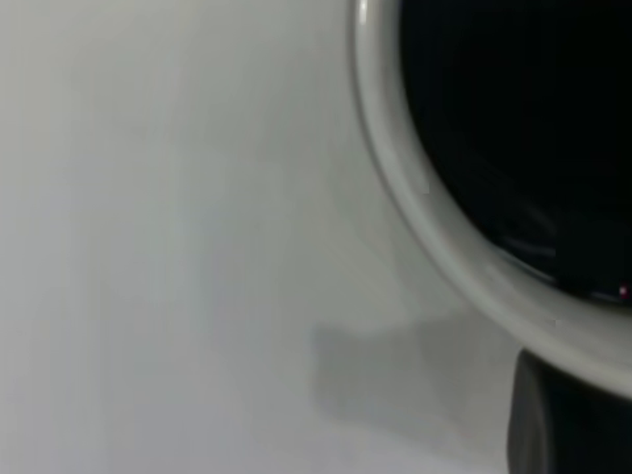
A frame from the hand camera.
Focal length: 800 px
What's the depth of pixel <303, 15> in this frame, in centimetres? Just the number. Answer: 21.1
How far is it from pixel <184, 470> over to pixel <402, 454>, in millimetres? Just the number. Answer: 69
